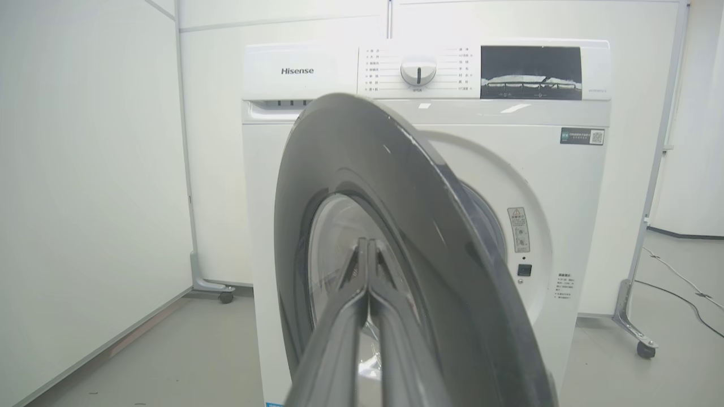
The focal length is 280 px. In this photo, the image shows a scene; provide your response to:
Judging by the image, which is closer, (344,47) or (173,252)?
(344,47)

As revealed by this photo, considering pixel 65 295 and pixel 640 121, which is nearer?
pixel 65 295

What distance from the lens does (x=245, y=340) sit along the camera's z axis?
3.164ft

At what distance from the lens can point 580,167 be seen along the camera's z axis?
0.416m

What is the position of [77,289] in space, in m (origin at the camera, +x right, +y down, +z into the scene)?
(-0.782, 0.198, 0.719)

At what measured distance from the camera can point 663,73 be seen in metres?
0.809

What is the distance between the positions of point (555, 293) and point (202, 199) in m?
1.222

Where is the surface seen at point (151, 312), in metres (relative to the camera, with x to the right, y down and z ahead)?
(-0.770, 0.346, 0.981)

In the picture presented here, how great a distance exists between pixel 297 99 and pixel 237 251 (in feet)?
2.981

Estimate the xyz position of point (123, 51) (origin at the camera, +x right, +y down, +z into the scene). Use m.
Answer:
(-0.732, -0.504, 0.801)

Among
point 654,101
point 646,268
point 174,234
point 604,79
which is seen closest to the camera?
point 604,79

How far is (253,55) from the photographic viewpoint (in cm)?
46.2

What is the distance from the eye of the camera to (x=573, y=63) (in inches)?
15.85

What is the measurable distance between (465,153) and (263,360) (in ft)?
1.791

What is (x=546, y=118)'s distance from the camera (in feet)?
1.352

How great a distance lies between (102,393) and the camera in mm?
706

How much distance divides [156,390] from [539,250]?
3.271 feet

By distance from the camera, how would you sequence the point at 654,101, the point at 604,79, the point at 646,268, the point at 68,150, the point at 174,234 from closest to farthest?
the point at 604,79
the point at 68,150
the point at 654,101
the point at 174,234
the point at 646,268

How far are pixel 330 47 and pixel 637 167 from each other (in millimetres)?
1068

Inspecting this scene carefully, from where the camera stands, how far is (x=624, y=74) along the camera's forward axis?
2.719ft

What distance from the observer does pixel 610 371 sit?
2.754 ft

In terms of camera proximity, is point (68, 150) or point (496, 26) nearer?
point (68, 150)

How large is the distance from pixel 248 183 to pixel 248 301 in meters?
0.898
